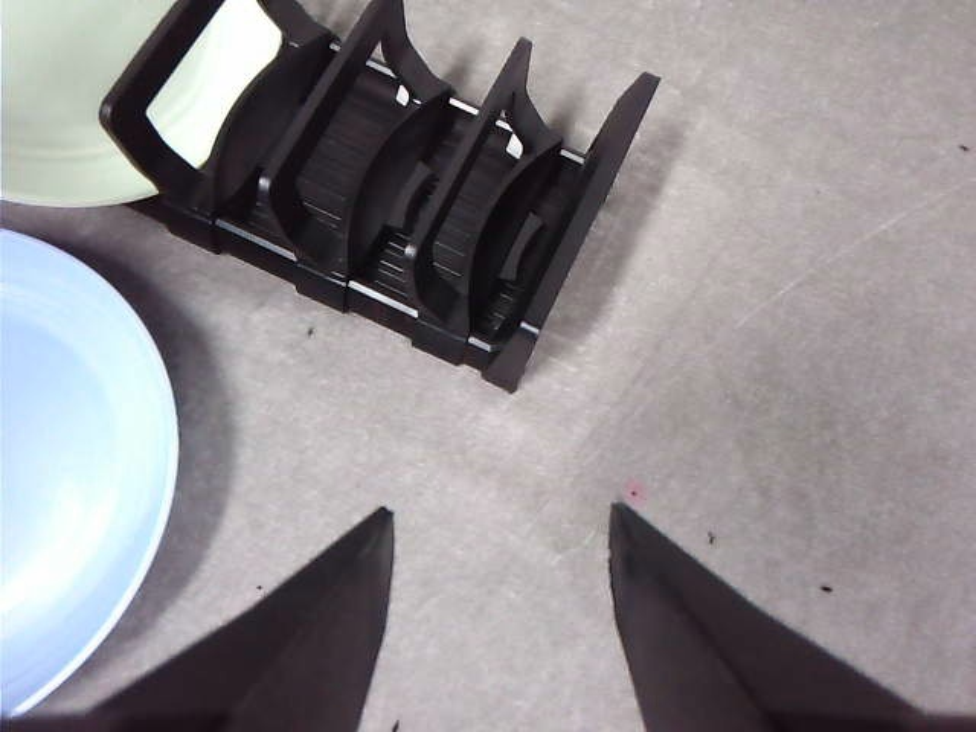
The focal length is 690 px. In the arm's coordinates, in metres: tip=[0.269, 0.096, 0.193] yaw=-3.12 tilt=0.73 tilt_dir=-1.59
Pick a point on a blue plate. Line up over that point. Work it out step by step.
Blue plate: at (89, 412)
Where the gripper would land: (482, 583)
Offset right in the image ≈ -0.163 m
Offset up in the image ≈ 0.065 m
Image right, in the arm's axes = (cos(yaw), sin(yaw)) = (cos(-3.12), sin(-3.12)) = (-1.000, -0.022)
Image up, in the arm's axes = (-sin(yaw), cos(yaw)) = (0.022, -1.000)
Move = offset right * image right + offset up * image up = -0.163 * (-1.000, -0.022) + 0.065 * (0.022, -1.000) = (0.164, -0.061) m
Goal = tip + move = (0.269, 0.096) + (0.164, -0.061) = (0.433, 0.035) m
Distance to move = sqrt(0.164^2 + (-0.061)^2) = 0.175 m
Lined up already (within 0.02 m)? 0.175 >= 0.02, so no
